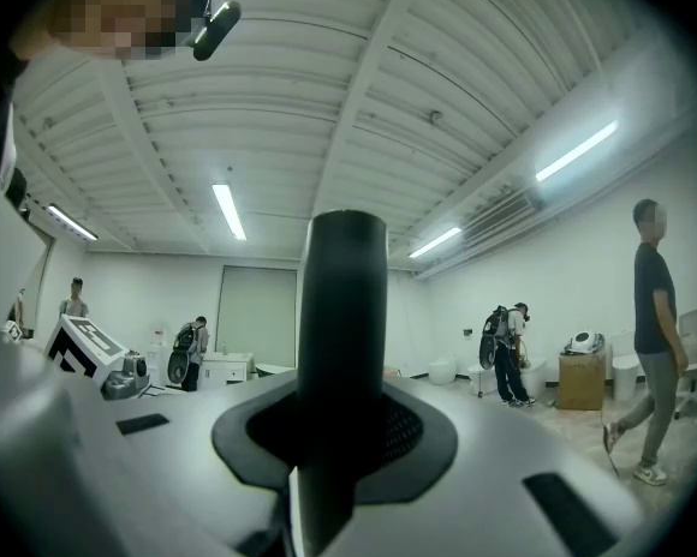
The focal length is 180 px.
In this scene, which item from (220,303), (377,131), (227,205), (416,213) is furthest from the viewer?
(220,303)

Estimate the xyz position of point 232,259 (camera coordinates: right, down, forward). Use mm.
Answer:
(-2507, -412, 3515)

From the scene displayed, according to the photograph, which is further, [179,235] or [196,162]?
[179,235]

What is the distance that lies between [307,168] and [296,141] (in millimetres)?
366

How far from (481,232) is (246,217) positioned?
386.0cm

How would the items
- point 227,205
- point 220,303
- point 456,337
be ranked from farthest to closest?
point 456,337 > point 220,303 > point 227,205

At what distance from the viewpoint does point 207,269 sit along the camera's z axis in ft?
10.723

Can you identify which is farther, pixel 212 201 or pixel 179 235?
pixel 179 235

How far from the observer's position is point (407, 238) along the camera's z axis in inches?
123.25

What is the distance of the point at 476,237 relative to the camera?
2834 mm

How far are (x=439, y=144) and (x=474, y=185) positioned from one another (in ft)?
2.413

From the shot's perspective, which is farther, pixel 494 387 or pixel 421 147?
pixel 494 387

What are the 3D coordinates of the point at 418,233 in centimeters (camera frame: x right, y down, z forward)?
(117.9, -75.6, 290.6)

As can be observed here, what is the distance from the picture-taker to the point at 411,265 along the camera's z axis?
14.816 feet

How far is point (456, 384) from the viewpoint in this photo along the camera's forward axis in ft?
10.261

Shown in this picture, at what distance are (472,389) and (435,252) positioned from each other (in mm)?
2922

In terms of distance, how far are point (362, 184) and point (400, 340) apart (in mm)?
3496

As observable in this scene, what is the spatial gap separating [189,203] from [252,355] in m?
2.903

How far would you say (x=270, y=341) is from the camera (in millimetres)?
3377

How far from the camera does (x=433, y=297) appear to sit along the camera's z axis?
4.559 meters

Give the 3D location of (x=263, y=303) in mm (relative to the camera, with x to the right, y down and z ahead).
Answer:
(-1756, 510, 3534)

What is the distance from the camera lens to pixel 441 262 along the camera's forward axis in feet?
12.812

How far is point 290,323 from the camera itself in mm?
3596
